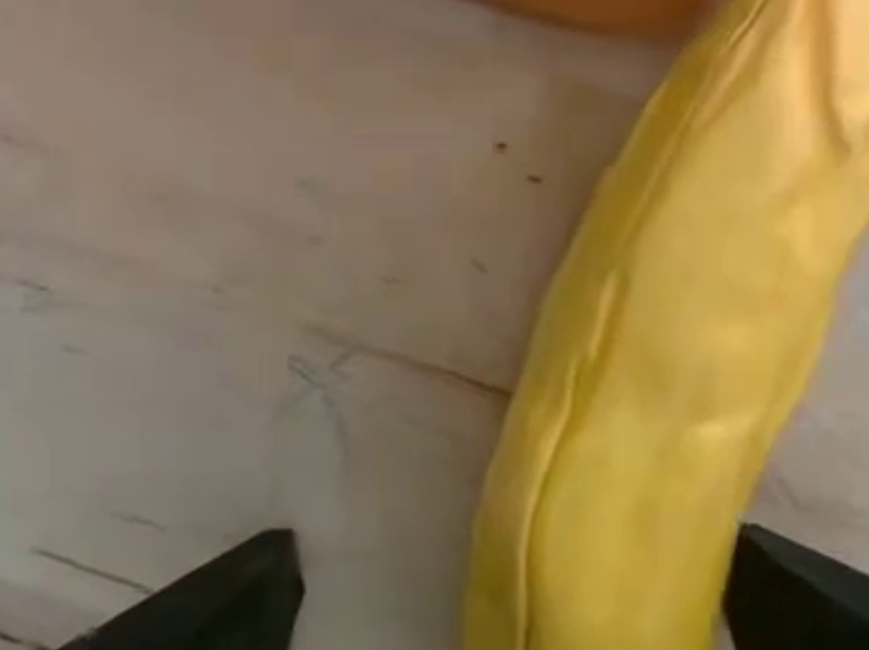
EE-frame vertical error the banana located at x=651, y=467 - 2.3 cm up
the banana located at x=651, y=467 depth value - 8.5 cm
the banana located at x=651, y=467 sideways correction - 1.1 cm right
